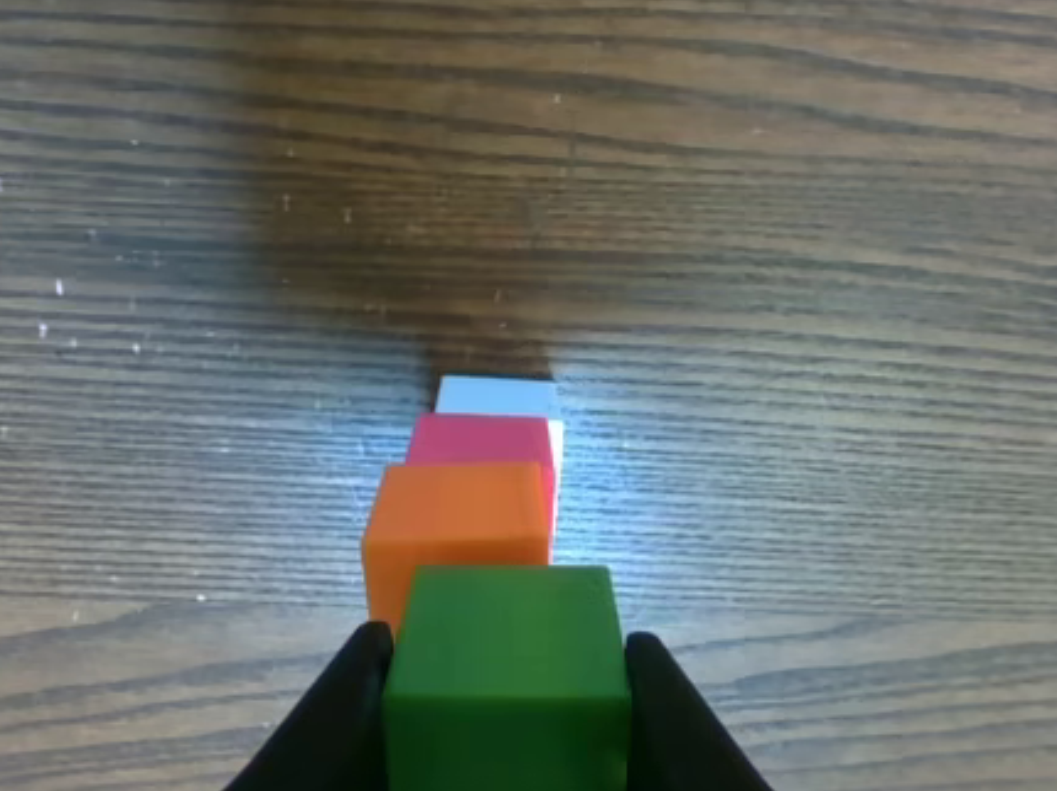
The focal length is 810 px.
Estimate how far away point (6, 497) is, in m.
0.192
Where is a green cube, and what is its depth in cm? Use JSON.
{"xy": [505, 664], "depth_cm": 8.5}
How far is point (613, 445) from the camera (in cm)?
19.0
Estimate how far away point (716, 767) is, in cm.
6.7
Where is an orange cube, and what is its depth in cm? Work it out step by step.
Location: (455, 539)
Edges: (362, 548), (549, 543)
Size in pixels = sqrt((549 - 362)**2 + (548 - 543)**2) = 187 px
Real size ~ 2.6 cm
Distance = focal length * real size / size in pixels = 810 * 2.6 / 187 = 11.3 cm
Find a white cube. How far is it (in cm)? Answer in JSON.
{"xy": [502, 394], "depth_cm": 17.8}
